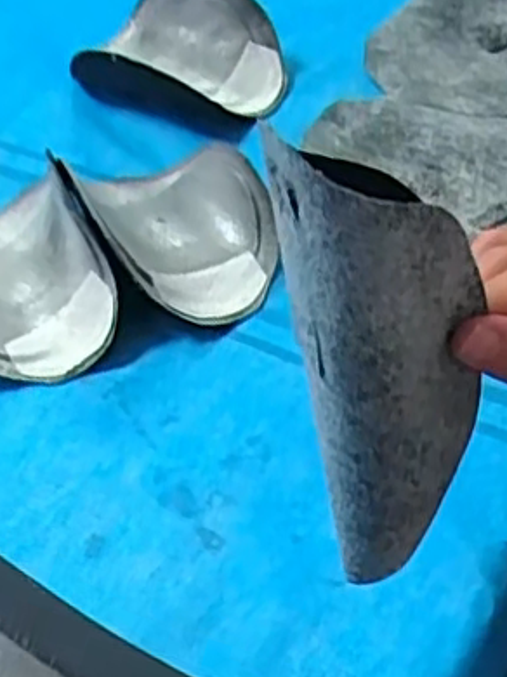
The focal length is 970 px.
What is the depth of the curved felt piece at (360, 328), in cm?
29.7
